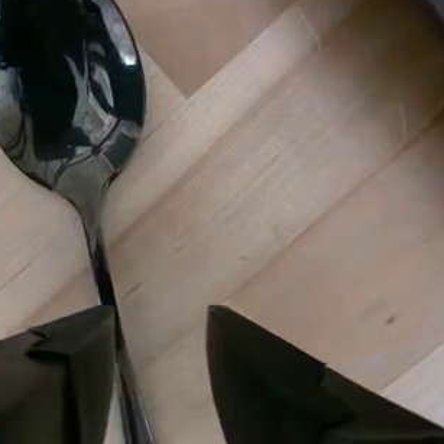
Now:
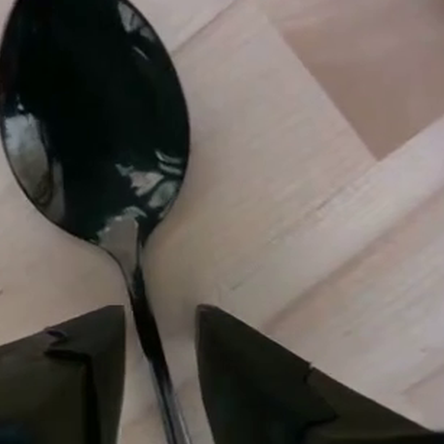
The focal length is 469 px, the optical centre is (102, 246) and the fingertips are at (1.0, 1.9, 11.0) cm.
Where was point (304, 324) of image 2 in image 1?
[142, 243]
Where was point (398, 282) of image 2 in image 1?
[215, 202]
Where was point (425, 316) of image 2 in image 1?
[241, 229]
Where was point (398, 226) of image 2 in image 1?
[210, 152]
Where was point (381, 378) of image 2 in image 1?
[210, 286]
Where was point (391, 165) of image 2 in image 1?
[198, 101]
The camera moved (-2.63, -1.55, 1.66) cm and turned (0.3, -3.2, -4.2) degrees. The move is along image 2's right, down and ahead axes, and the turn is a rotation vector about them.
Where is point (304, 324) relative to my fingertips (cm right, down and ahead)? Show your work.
Match in image 1: (142, 243)
Lens distortion: small
Without the rotation = (142, 243) rotated by (-0.3, 3.2, 4.2) degrees = (169, 249)
Shift in x = 169 - 304 = -135 px
Pixels from centre = 169 - 102 = 67 px
Depth = (focal length · move right - pixels from centre · move ahead) / shift = (469 · (-2.63) - 67 · 1.66) / (-135) = (-1233.47 - 111.22) / (-135) = -1344.69 / (-135) = 10.0 cm
Right of the camera = (x - centre x) · depth / focal length = (304 - 102) · 10.0 / 469 = 4.3 cm
Down from the camera = (y - centre y) · depth / focal length = (324 - 246) · 10.0 / 469 = 1.7 cm
Offset = (right, down, depth) - fingertips = (4.3, 1.7, 10.0) - (1.0, 1.9, 11.0) = (3.3, -0.2, -1.0) cm
Would the fingertips close on that exact spot? maybe
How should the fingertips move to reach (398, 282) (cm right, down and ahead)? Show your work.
Match in image 1: (215, 202)
Lens distortion: small
Without the rotation = (215, 202) rotated by (-0.3, 3.2, 4.2) degrees = (246, 213)
Shift in x = 246 - 398 = -152 px
Pixels from centre = 246 - 102 = 144 px
Depth = (focal length · move right - pixels from centre · move ahead) / shift = (469 · (-2.63) - 144 · 1.66) / (-152) = (-1233.47 - 239.04) / (-152) = -1472.51 / (-152) = 9.7 cm
Right of the camera = (x - centre x) · depth / focal length = (398 - 102) · 9.7 / 469 = 6.1 cm
Down from the camera = (y - centre y) · depth / focal length = (282 - 246) · 9.7 / 469 = 0.7 cm
Offset = (right, down, depth) - fingertips = (6.1, 0.7, 9.7) - (1.0, 1.9, 11.0) = (5.1, -1.2, -1.3) cm
Would the fingertips close on that exact spot? no
